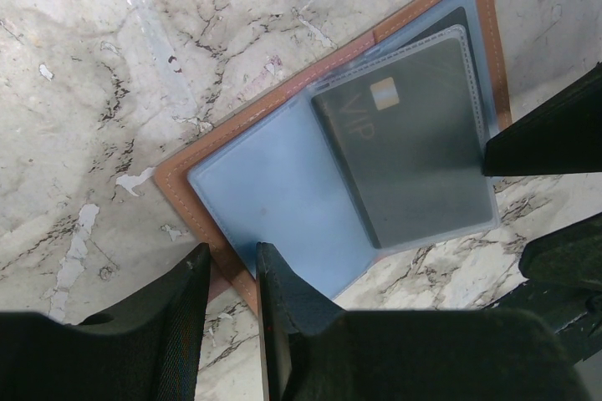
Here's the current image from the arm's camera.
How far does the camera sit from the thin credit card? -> 15.1 centimetres
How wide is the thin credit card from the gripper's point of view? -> 6.6 centimetres
